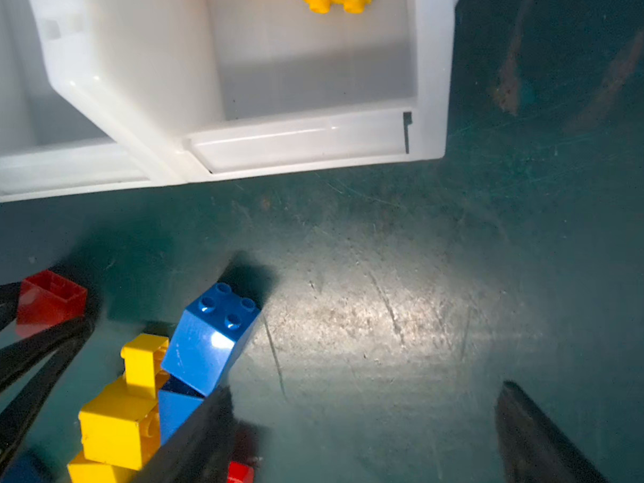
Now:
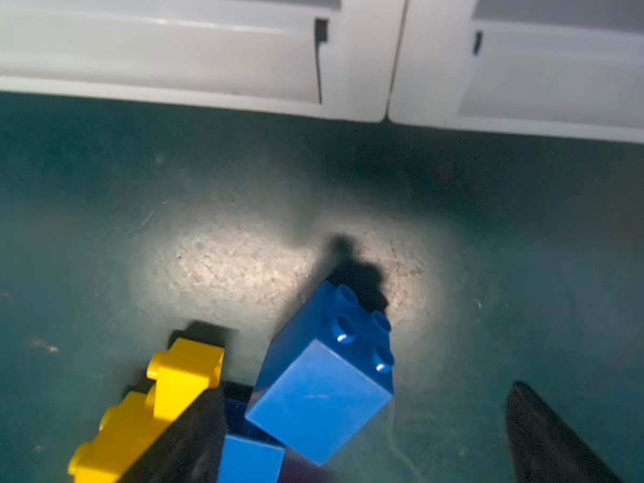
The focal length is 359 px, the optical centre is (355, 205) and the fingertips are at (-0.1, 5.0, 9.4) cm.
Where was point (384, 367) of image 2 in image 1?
[233, 325]
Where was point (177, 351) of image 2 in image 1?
[137, 341]
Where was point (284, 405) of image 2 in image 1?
[179, 356]
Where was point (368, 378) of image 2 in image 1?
[220, 333]
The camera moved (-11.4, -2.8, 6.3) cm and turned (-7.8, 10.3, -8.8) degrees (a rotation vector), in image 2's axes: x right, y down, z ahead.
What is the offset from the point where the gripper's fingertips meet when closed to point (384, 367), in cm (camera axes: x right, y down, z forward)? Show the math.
Same point in image 1: (233, 325)
Lens distortion: small
With the camera's turn undone = (233, 325) rotated by (7.8, -10.3, 8.8) degrees = (147, 255)
Disparity in x = 147 − 384 = -237 px
Pixels from centre = 147 − 355 = -208 px
Depth = (focal length × move right − pixels from centre × move ahead) / disparity = (359 × (-11.4) − (-208) × 6.3) / (-237) = (-4092.6 − (-1310.4)) / (-237) = -2782.2 / (-237) = 11.7 cm
Right of the camera ≈ 0.9 cm
Down from the camera ≈ 5.0 cm
Offset = (right, down, depth) − fingertips = (0.9, 5.0, 11.7) − (-0.1, 5.0, 9.4) = (1.0, 0.0, 2.3) cm
Between the fingers? no
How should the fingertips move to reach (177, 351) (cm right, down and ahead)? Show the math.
Same point in image 1: (137, 341)
Lens distortion: small
With the camera's turn undone = (137, 341) rotated by (7.8, -10.3, 8.8) degrees = (30, 260)
Disparity in x = 30 − 177 = -147 px
Pixels from centre = 30 − 355 = -325 px
Depth = (focal length × move right − pixels from centre × move ahead) / disparity = (359 × (-11.4) − (-325) × 6.3) / (-147) = (-4092.6 − (-2047.5)) / (-147) = -2045.1 / (-147) = 13.9 cm
Right of the camera ≈ -6.9 cm
Down from the camera ≈ 5.3 cm
Offset = (right, down, depth) − fingertips = (-6.9, 5.3, 13.9) − (-0.1, 5.0, 9.4) = (-6.8, 0.3, 4.5) cm
Between the fingers? no
